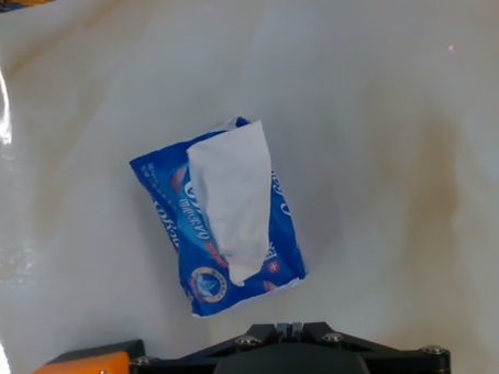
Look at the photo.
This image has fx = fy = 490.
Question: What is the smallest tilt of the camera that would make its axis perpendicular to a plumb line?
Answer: 79°

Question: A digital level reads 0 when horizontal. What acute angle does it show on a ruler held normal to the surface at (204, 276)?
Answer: 73°

